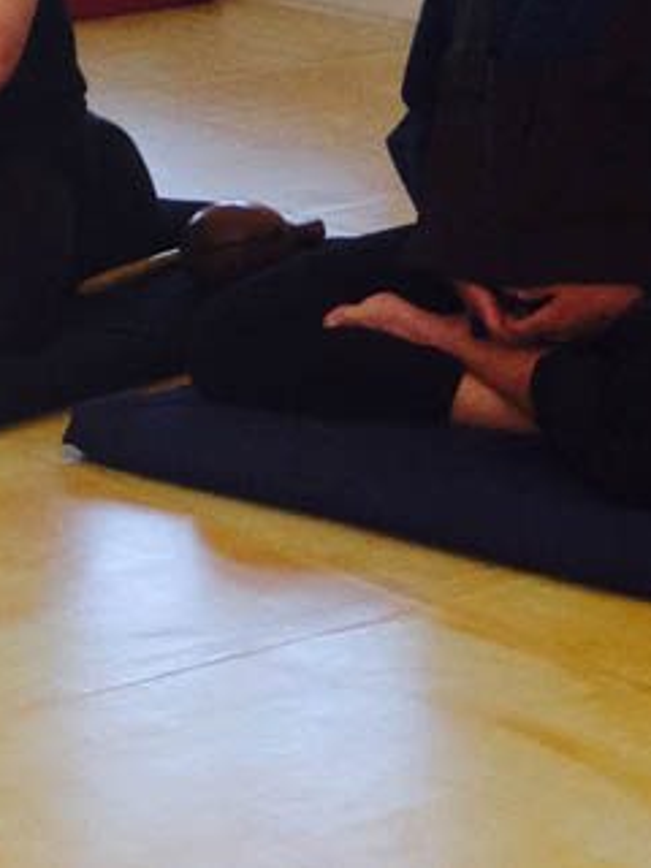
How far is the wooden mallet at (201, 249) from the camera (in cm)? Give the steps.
Endpoints: (81, 292), (283, 214)
Actual span ≈ 26.0 cm
Apparent span = √((283 - 81)² + (292 - 214)²) = 217 px
Focal length ≈ 3230 px
Depth = focal length · actual span / apparent span = 3230 · 26.0 / 217 = 387.0 cm
